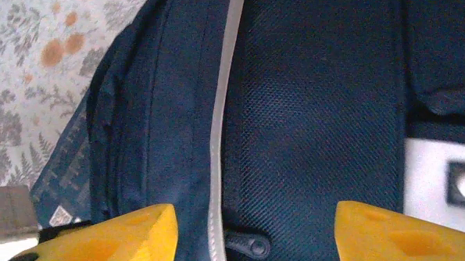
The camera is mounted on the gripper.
Question: Sideways distance, fingertips to the navy bag located at <258, 100>?
Answer: Right: 0.003 metres

Question: In the approach direction, what's the distance between the fingertips and the navy bag located at <258, 100>?
Answer: Approximately 0.105 metres

